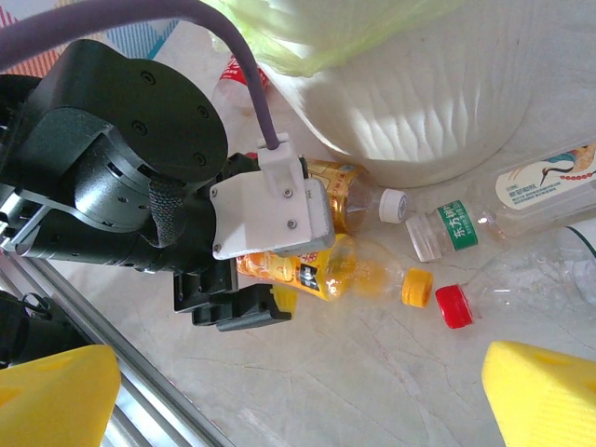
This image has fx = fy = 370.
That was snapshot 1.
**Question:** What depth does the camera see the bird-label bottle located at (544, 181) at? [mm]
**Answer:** The bird-label bottle located at (544, 181) sits about 263 millimeters away.

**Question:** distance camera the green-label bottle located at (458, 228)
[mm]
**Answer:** Roughly 289 millimeters from the viewpoint.

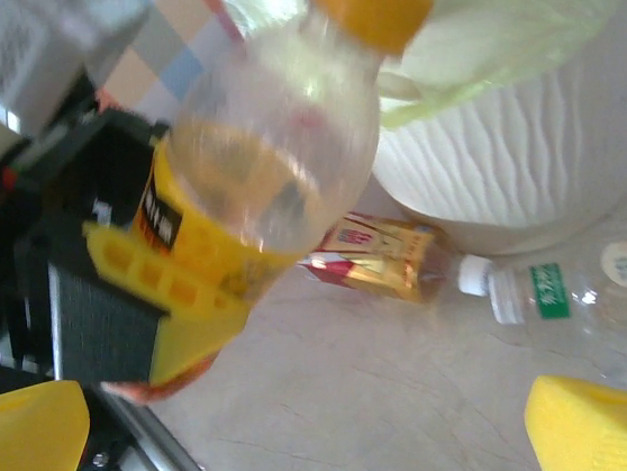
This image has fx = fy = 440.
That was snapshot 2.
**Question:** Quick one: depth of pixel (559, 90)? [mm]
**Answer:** About 240 millimeters.

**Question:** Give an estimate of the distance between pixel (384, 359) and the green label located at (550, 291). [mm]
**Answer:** ~145 millimeters

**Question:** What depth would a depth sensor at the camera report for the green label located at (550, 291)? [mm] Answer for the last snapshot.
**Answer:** Approximately 308 millimeters.

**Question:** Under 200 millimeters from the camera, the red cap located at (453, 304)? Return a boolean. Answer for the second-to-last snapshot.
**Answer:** false

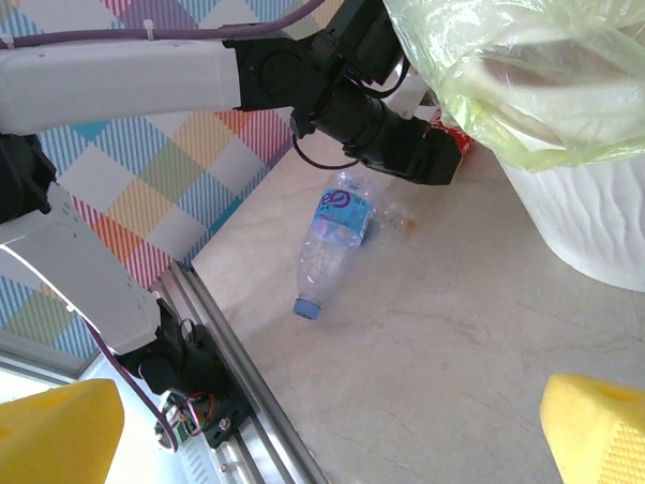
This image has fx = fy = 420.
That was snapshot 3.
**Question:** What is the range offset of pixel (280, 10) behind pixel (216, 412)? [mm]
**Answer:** Around 220 millimeters deeper.

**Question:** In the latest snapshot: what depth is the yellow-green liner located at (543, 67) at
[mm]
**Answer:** 168 millimeters from the camera.

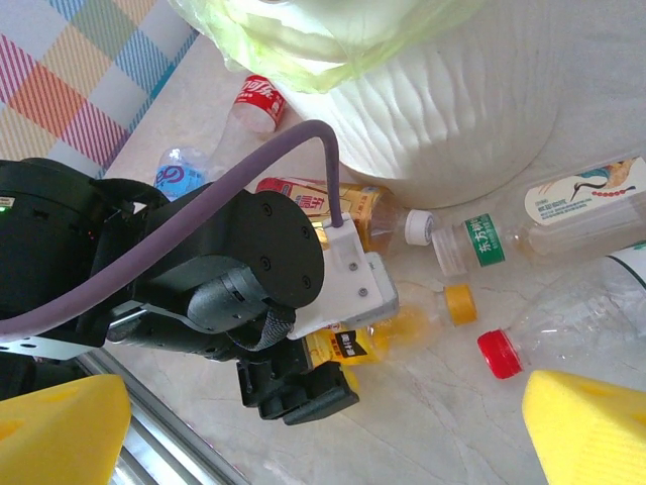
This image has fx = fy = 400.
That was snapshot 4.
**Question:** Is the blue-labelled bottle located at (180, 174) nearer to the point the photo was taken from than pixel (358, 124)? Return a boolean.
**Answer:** false

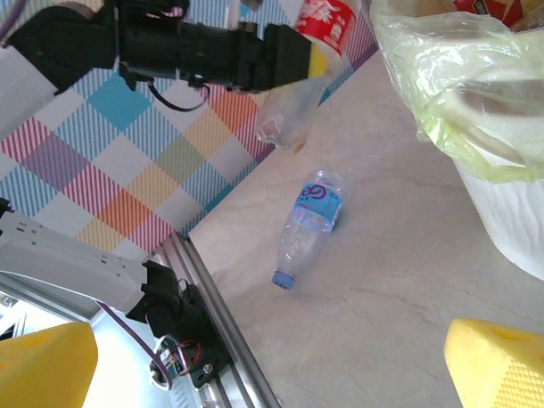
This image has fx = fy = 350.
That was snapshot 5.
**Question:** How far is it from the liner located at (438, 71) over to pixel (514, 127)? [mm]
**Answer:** 50 millimeters

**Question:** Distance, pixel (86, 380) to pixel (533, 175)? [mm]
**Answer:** approx 250 millimeters

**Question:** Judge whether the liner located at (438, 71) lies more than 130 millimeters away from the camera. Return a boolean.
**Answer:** true

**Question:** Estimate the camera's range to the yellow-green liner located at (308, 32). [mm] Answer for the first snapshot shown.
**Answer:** Around 197 millimeters.

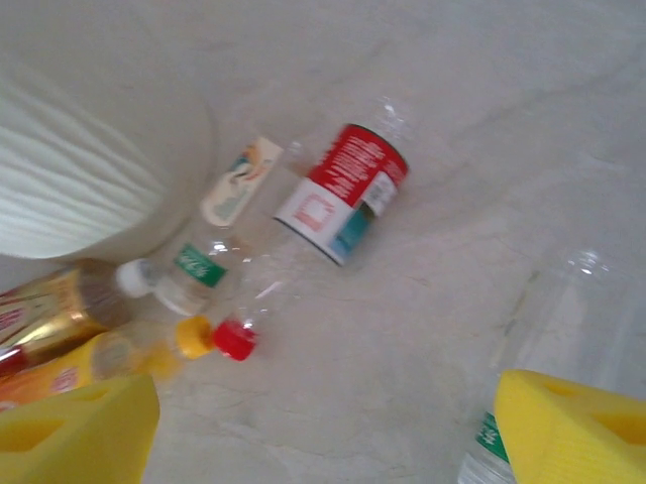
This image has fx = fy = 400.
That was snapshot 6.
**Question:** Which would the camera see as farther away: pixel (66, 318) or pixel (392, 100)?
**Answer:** Probably pixel (392, 100).

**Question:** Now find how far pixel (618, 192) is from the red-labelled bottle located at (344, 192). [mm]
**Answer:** About 203 millimeters.

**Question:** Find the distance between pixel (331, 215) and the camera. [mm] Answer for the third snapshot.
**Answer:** 522 millimeters.

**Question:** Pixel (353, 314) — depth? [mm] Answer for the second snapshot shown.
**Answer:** 426 millimeters or so.

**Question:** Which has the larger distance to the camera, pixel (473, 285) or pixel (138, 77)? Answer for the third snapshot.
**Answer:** Farther: pixel (473, 285)

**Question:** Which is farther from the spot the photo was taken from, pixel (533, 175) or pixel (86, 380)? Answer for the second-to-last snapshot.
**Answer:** Pixel (533, 175) is the more distant one.

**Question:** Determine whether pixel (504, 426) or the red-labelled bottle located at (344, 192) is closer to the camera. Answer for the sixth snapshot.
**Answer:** Closer: pixel (504, 426)

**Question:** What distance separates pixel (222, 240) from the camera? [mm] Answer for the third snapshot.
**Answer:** Around 770 millimeters.

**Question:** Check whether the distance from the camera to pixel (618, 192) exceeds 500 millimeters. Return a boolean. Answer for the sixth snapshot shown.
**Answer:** false

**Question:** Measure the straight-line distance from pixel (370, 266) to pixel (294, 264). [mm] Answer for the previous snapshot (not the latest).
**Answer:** About 108 millimeters, straight-line.

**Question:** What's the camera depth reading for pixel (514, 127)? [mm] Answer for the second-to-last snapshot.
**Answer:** Its depth is about 189 millimeters.

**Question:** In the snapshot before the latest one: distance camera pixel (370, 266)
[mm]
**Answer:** Looks like 485 millimeters.

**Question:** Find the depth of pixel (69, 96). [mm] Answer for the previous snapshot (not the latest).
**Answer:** I'd estimate 641 millimeters.

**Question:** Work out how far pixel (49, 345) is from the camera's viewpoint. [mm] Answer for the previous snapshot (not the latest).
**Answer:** 74 millimeters, roughly.

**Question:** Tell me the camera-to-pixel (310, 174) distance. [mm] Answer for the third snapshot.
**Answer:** Estimated at 720 millimeters.

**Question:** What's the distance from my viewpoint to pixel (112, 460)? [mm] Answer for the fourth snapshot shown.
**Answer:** Approximately 87 millimeters.

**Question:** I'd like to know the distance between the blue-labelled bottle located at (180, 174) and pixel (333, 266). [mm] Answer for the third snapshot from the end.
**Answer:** The distance is about 314 millimeters.

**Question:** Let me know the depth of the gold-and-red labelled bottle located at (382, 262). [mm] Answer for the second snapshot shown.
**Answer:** Its depth is about 367 millimeters.

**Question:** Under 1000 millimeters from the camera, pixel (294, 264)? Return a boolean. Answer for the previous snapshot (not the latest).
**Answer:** true

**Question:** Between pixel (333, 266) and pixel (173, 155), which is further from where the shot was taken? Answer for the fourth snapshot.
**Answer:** That's pixel (173, 155).

